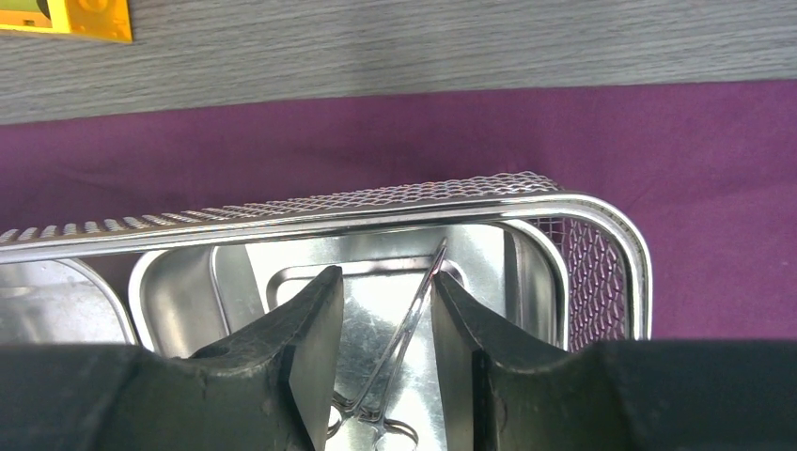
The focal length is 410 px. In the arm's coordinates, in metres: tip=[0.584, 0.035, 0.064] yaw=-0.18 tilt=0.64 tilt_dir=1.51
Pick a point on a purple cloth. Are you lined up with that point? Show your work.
Purple cloth: pixel (679, 150)
Going straight down, the gripper lands at: (393, 252)
Error right in the image ≈ 0.116 m
Error up in the image ≈ 0.045 m
Image right, in the arm's axes = (cos(yaw), sin(yaw)) = (cos(-0.18), sin(-0.18)) = (0.984, -0.179)
Image up, in the arm's axes = (-sin(yaw), cos(yaw)) = (0.179, 0.984)
Move = error right × image right + error up × image up = 0.116 × (0.984, -0.179) + 0.045 × (0.179, 0.984) = (0.122, 0.024) m
Goal = tip + move = (0.584, 0.035) + (0.122, 0.024) = (0.706, 0.059) m
Length of the move = √(0.122² + 0.024²) = 0.124 m
Lined up (within 0.02 m)? 0.124 ≥ 0.02, so no
